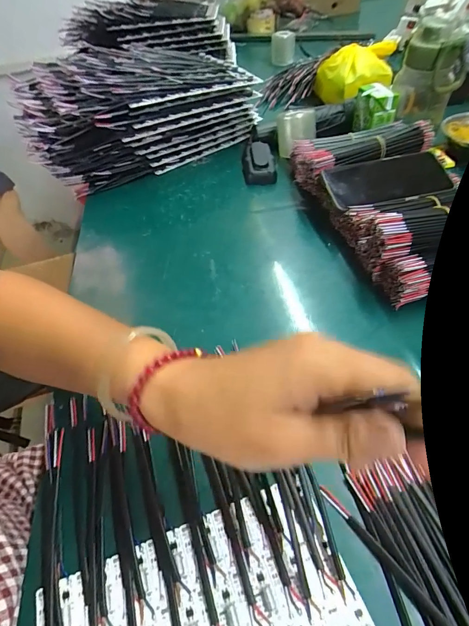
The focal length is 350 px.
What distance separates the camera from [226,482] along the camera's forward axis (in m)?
0.284

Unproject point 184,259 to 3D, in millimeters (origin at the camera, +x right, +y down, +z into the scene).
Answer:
(-66, -71, 469)

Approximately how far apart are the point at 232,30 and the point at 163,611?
4.300 feet

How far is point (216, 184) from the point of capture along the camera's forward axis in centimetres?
59.9

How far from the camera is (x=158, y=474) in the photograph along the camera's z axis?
0.292 m

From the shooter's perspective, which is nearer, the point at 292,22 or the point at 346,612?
the point at 346,612

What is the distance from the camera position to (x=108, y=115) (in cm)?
51.6

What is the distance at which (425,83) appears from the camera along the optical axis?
520 millimetres

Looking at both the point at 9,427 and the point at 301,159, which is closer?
the point at 301,159

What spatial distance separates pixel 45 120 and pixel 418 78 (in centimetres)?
55.8

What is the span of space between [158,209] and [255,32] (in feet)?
2.801

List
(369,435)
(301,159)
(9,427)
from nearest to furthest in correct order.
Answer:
(369,435)
(301,159)
(9,427)

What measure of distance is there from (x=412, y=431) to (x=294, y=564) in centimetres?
16.5

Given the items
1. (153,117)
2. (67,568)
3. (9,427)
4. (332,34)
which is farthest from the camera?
(332,34)

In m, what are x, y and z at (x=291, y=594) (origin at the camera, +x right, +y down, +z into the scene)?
(0.038, 0.189, 0.237)

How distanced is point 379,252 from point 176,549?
0.333 meters

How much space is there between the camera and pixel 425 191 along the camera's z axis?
1.465 ft

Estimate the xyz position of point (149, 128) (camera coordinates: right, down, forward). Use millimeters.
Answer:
(-135, -293, 561)

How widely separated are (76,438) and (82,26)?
967 mm

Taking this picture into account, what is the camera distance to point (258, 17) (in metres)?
1.004

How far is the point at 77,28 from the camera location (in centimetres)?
83.9

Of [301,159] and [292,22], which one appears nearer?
[301,159]

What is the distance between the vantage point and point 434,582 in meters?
0.230
